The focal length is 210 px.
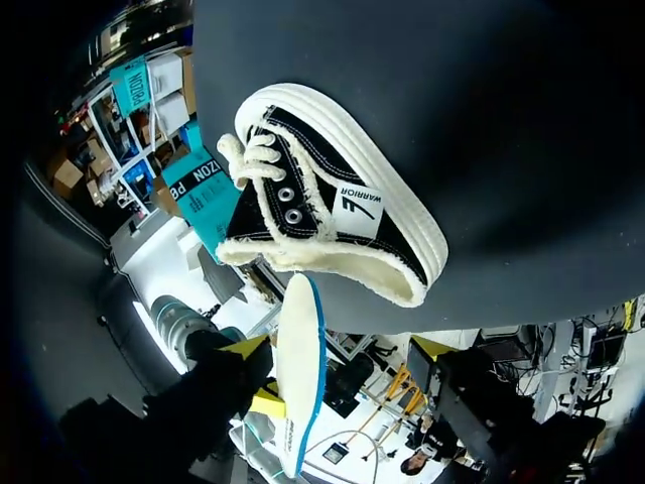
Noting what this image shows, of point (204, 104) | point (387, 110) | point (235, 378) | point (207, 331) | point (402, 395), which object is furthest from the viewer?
point (402, 395)

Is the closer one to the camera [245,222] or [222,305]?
[245,222]

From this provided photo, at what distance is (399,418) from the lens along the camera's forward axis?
2107mm

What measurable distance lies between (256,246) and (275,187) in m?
0.045

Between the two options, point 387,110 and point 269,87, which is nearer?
point 387,110

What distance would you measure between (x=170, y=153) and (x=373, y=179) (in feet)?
9.233

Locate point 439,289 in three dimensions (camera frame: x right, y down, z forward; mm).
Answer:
(112, 36, 208)

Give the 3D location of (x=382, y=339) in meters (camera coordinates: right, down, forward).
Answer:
(0.634, 1.130, 2.705)

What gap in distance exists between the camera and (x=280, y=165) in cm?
14.4

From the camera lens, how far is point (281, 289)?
1.356 m

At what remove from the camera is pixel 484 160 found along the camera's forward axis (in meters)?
0.100

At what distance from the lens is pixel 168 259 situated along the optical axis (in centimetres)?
233.3

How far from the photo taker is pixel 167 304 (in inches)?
11.93

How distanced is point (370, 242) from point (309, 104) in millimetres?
123

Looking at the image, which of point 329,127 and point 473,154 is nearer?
point 473,154

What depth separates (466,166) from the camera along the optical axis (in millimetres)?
113

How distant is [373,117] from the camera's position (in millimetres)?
136

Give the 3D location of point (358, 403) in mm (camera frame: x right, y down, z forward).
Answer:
(285, 1899, 2255)

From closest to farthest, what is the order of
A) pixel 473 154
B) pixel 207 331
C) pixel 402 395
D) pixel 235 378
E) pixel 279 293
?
pixel 235 378 < pixel 473 154 < pixel 207 331 < pixel 279 293 < pixel 402 395

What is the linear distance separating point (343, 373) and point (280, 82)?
109.28 inches

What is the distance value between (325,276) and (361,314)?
0.105m

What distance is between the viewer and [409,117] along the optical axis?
11.7 cm

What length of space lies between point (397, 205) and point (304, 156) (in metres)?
0.077
